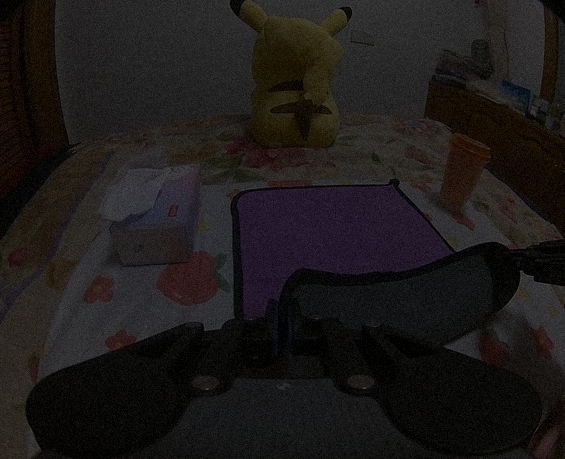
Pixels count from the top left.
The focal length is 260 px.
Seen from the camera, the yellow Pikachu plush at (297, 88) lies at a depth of 54.9 centimeters.
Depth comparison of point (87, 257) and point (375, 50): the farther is point (375, 50).
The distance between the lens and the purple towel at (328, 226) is 34.9 centimeters.
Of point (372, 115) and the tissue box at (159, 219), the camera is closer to the tissue box at (159, 219).
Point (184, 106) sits 136.0 centimeters from the camera.
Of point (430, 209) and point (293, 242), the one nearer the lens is point (293, 242).
